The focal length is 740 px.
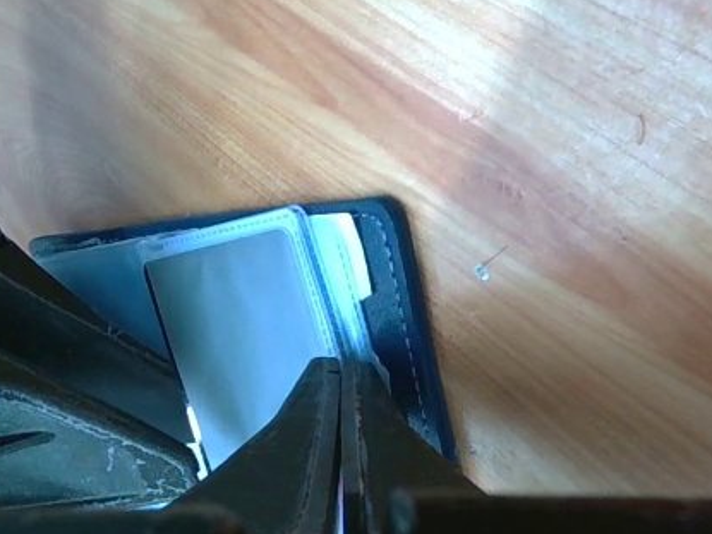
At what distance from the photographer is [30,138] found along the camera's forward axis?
0.240 metres

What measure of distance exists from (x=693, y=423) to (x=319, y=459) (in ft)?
0.182

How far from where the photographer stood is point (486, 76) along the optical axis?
0.369 ft

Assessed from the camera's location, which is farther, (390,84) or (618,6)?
(390,84)

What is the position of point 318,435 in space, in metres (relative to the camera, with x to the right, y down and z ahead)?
(-0.005, 0.023, 0.100)

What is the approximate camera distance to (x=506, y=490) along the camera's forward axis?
5.38 inches

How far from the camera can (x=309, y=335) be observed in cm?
15.3

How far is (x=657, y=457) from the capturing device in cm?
11.2

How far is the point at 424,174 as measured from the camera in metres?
0.127

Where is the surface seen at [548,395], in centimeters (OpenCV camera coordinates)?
(3.2, 2.2, 12.3)

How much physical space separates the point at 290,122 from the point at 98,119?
81mm

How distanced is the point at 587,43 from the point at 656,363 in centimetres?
4.6

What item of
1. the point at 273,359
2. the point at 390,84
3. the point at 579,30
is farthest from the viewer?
the point at 273,359

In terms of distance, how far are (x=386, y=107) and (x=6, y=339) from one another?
0.391 feet

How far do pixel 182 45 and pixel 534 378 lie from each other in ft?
0.344

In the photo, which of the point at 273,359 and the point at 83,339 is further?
the point at 83,339

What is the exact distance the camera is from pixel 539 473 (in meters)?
0.130

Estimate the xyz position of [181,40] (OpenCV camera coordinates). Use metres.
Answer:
(-0.039, -0.050, 0.164)

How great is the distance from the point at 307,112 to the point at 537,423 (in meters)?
0.071

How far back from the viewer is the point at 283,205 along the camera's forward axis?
0.153m

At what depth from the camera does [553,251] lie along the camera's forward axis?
0.113 m

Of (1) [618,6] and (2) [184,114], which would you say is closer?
(1) [618,6]

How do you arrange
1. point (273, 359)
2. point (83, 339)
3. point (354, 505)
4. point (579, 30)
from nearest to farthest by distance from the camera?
point (354, 505), point (579, 30), point (273, 359), point (83, 339)
